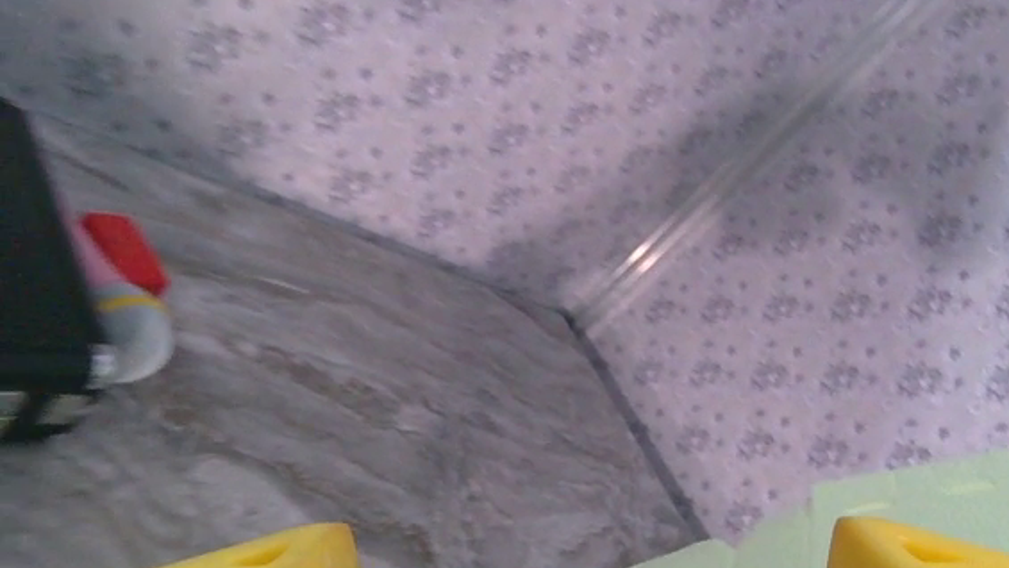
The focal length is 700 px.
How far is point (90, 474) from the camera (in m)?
0.339
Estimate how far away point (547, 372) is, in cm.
76.4
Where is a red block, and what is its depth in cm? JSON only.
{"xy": [116, 236], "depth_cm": 41.9}
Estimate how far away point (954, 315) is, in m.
0.753
